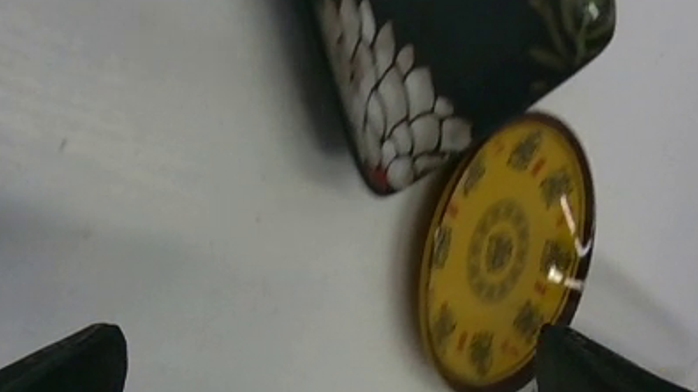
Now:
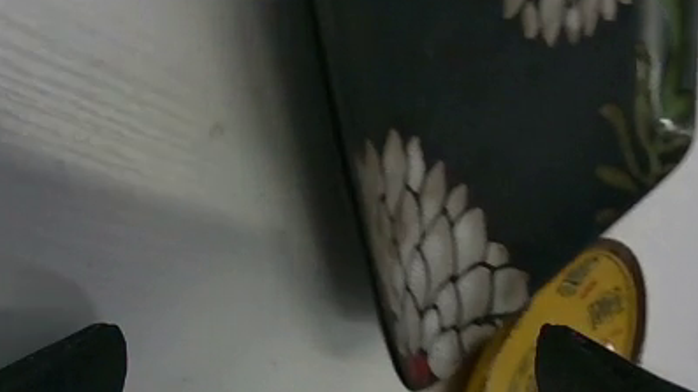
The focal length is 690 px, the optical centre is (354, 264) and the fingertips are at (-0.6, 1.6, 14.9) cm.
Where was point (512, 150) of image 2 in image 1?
[450, 23]
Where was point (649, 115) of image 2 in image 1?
[573, 2]
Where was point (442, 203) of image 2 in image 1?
[393, 56]
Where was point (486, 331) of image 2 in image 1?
[436, 160]
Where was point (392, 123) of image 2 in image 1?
out of view
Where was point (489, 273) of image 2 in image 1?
[438, 121]
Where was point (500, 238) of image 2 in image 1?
[445, 92]
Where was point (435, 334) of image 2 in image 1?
[392, 157]
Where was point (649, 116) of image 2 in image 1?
[573, 4]
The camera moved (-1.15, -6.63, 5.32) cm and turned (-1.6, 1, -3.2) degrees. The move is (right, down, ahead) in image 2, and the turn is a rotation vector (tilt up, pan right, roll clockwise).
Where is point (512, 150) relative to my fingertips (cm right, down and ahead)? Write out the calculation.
Same point in image 1: (450, 23)
Lens distortion: small
Corrected for the turn = (450, 23) rotated by (1.6, -1, 3.2) degrees = (453, 7)
Shift in y = 7 − 150 = -143 px
Pixels from centre = 7 − 264 = -257 px
Depth = (focal length × move down − pixels from centre × move ahead) ÷ shift = (690 × (-6.63) − (-257) × 5.32) ÷ (-143) = (-4574.7 − (-1367.24)) ÷ (-143) = -3207.46 ÷ (-143) = 22.4 cm
Right of the camera = (x − centre x) × depth ÷ focal length = (512 − 354) × 22.4 ÷ 690 = 5.1 cm
Down from the camera = (y − centre y) × depth ÷ focal length = (150 − 264) × 22.4 ÷ 690 = -3.7 cm
From the fingertips = (right, down, depth) − fingertips = (5.1, -3.7, 22.4) − (-0.6, 1.6, 14.9) = (5.7, -5.3, 7.5) cm
Would the fingertips close on that exact spot? no
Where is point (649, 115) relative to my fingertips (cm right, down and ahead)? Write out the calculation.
Same point in image 1: (573, 2)
Lens distortion: small
Corrected for the turn = (573, 2) rotated by (1.6, -1, 3.2) degrees = (577, -6)
Shift in y = -6 − 115 = -121 px
Pixels from centre = -6 − 264 = -270 px
Depth = (focal length × move down − pixels from centre × move ahead) ÷ shift = (690 × (-6.63) − (-270) × 5.32) ÷ (-121) = (-4574.7 − (-1436.4)) ÷ (-121) = -3138.3 ÷ (-121) = 25.9 cm
Right of the camera ≈ 11.2 cm
Down from the camera ≈ -5.7 cm
From the fingertips = (right, down, depth) − fingertips = (11.2, -5.7, 25.9) − (-0.6, 1.6, 14.9) = (11.8, -7.3, 11.0) cm
Would the fingertips close on that exact spot? no
